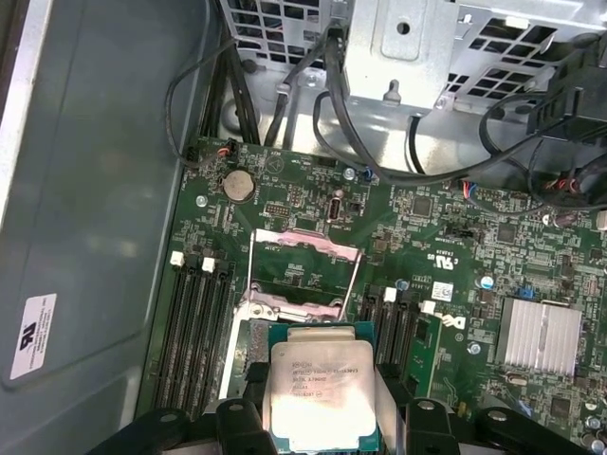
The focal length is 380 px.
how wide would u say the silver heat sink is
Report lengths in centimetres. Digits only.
4.9
